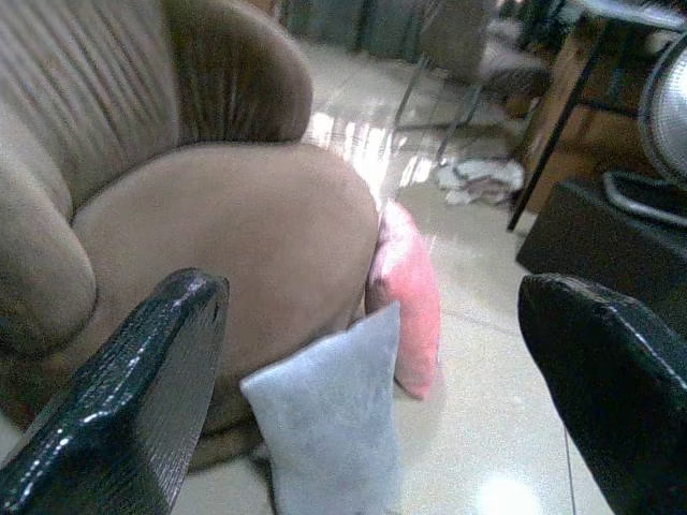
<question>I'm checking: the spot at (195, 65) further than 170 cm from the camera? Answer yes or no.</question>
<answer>no</answer>
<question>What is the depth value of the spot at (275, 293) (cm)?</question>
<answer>62.9 cm</answer>
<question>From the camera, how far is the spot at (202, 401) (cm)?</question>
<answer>9.0 cm</answer>
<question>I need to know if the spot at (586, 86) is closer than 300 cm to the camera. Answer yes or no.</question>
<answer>yes</answer>
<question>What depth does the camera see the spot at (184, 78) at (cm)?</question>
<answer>88.1 cm</answer>
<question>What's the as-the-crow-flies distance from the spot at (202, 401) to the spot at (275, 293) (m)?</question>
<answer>0.544 m</answer>
